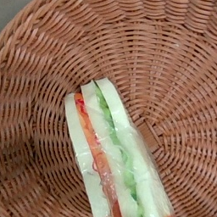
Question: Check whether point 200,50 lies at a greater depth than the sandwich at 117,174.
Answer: yes

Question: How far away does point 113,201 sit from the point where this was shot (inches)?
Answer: around 8.9 inches

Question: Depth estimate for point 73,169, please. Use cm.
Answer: around 32.7 centimeters

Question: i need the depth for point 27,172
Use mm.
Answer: around 326 millimeters

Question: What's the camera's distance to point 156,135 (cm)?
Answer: around 30.6 centimeters

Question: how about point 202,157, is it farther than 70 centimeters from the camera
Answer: no

